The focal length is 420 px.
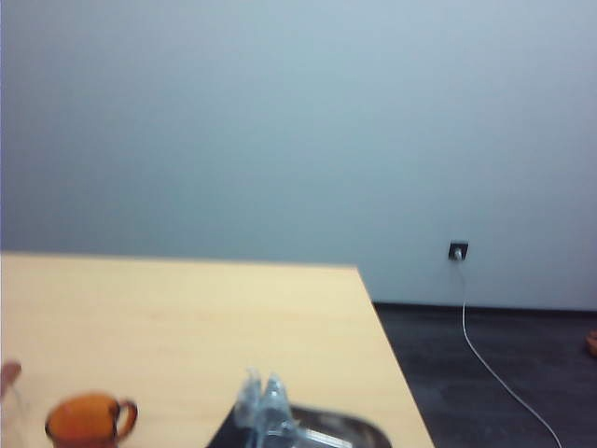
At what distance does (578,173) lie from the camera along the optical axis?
6.360 feet

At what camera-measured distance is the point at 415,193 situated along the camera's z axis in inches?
75.88

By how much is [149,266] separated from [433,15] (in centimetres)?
146.9

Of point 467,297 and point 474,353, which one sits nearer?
point 474,353

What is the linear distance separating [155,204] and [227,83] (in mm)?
576

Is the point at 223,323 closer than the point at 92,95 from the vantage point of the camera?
Yes

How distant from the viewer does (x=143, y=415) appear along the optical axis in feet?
1.488

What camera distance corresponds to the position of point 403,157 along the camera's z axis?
6.098ft

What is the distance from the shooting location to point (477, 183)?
193.2 cm

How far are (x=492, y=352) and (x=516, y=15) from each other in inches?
55.41

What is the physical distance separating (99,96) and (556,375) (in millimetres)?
2127

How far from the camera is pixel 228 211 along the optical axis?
182.7 cm

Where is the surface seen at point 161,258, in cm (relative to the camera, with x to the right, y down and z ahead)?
(-61.7, 15.4, 184.5)

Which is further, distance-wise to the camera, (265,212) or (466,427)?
(265,212)

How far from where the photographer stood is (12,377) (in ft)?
1.414

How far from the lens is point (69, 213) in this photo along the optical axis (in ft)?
5.625

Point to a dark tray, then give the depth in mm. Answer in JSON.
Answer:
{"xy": [345, 432], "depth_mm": 402}

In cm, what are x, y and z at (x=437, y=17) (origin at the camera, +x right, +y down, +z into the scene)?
(51.7, -79.8, 165.7)
